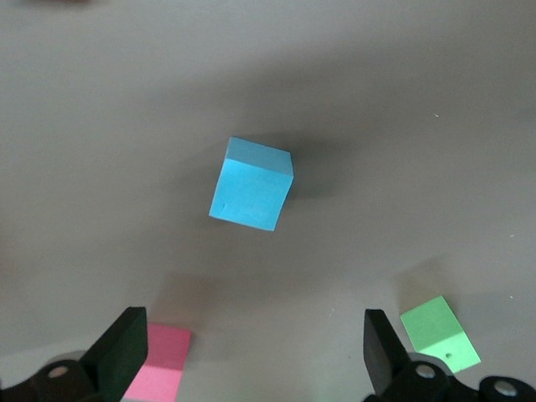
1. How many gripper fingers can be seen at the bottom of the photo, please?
Two gripper fingers can be seen.
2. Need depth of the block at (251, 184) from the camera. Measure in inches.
12.6 in
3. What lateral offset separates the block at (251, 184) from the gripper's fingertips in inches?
left: 0.6 in
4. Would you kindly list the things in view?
There is a blue block, a pink block, a green block and two black gripper fingers over a grey surface.
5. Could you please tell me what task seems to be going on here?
Picking up or arranging items
